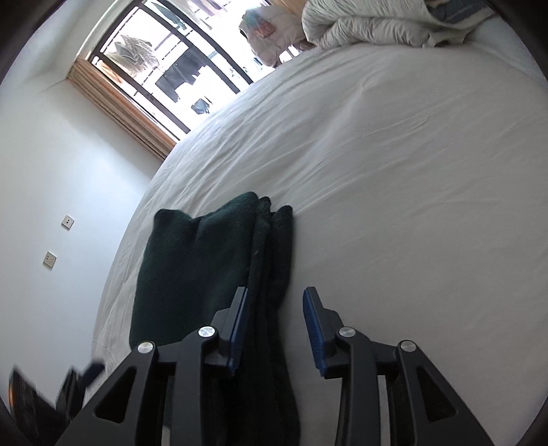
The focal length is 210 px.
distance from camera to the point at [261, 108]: 54.0cm
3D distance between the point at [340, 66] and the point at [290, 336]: 64.0cm
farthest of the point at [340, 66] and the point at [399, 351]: The point at [340, 66]
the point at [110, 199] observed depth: 136.3cm
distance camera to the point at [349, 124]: 24.6cm
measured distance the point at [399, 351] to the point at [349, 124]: 27.8cm
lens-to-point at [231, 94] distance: 200.6cm
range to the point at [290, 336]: 14.6cm
